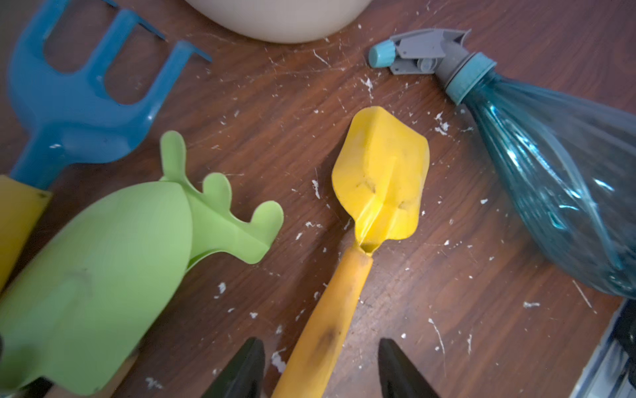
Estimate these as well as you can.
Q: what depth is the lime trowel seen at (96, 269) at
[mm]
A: 105 millimetres
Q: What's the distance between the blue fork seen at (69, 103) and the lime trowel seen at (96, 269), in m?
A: 0.079 metres
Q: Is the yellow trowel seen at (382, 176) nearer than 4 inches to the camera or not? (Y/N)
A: N
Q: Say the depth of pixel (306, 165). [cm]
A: 15.5 centimetres
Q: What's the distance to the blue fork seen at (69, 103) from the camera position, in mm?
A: 112 millimetres
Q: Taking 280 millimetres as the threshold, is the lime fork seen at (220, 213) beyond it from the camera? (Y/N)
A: N
